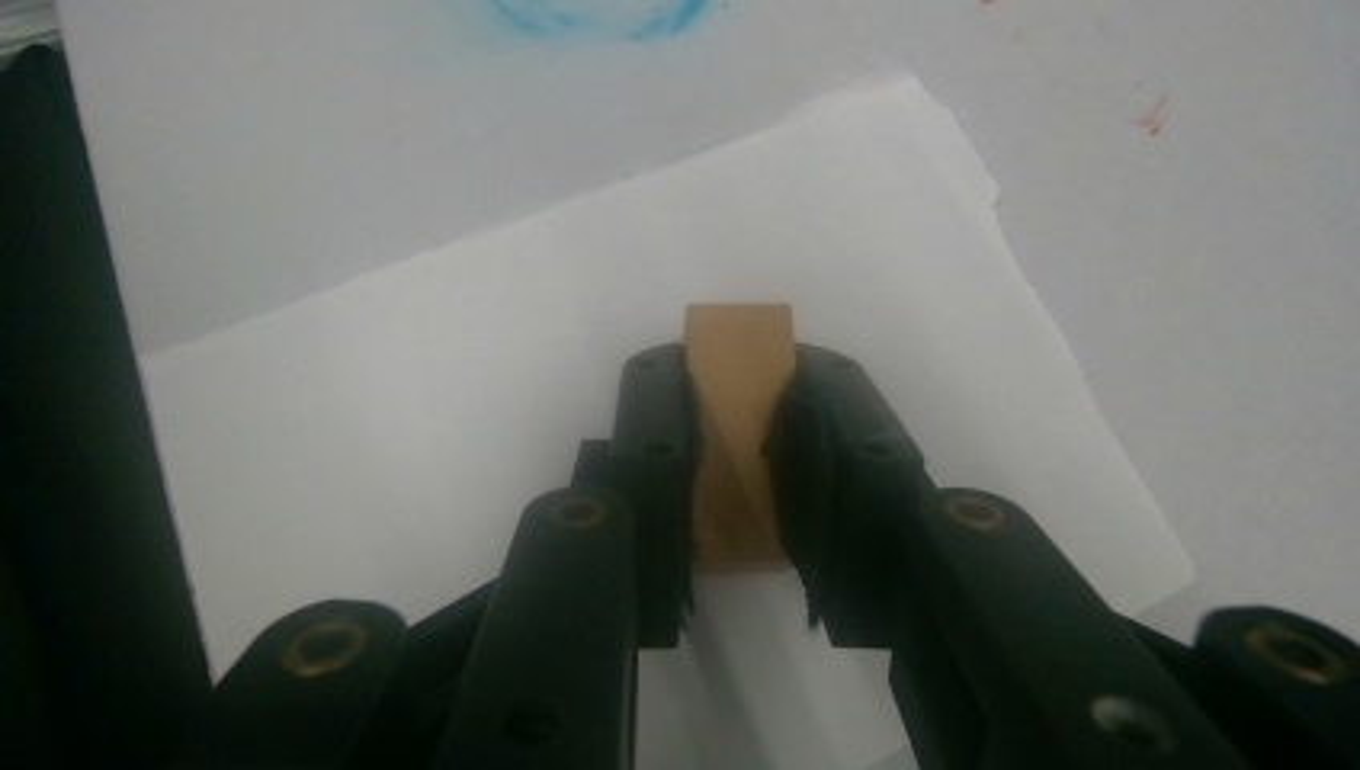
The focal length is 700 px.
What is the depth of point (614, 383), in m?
0.118
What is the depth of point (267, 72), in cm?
13.6
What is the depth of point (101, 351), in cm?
11.5
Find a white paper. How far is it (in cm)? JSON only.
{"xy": [479, 402], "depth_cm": 11.6}
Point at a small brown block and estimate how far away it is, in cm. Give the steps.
Position in the image: (739, 428)
Endpoints: (740, 306), (740, 569)
Apparent size = 569 - 306 = 263 px
True size ≈ 3.5 cm
Distance = focal length * true size / apparent size = 700 * 3.5 / 263 = 9.3 cm
